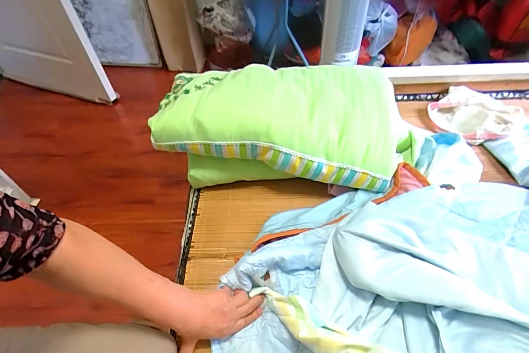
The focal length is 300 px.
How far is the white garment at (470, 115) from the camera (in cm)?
80.5
